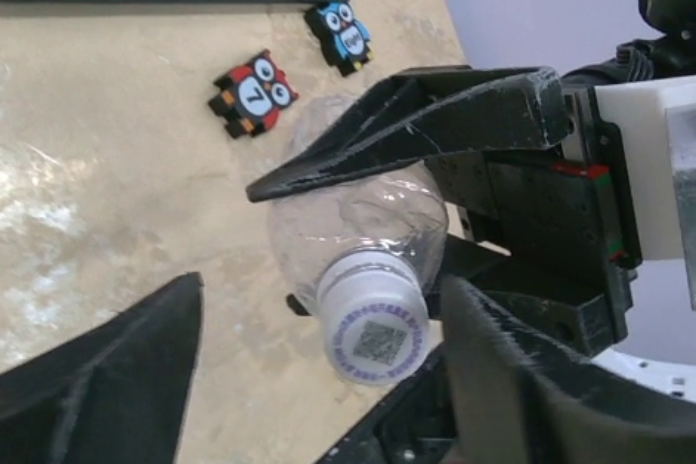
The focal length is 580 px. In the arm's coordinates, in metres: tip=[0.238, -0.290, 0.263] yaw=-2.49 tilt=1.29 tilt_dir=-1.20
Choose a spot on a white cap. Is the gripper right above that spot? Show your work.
White cap: at (368, 299)
Spot straight below the gripper: (26, 342)
Error right in the image ≈ 0.015 m
Error up in the image ≈ -0.002 m
Image right, in the arm's axes = (cos(yaw), sin(yaw)) = (cos(-2.49), sin(-2.49)) = (-0.795, -0.606)
Image up, in the arm's axes = (-sin(yaw), cos(yaw)) = (0.606, -0.795)
Move = error right * image right + error up * image up = 0.015 * (-0.795, -0.606) + (-0.002) * (0.606, -0.795) = (-0.013, -0.007) m
New position = tip + move = (0.238, -0.290) + (-0.013, -0.007) = (0.225, -0.297) m
Distance to move = sqrt((-0.013)^2 + (-0.007)^2) = 0.015 m
Lined up (within 0.02 m)? 0.015 < 0.02, so yes
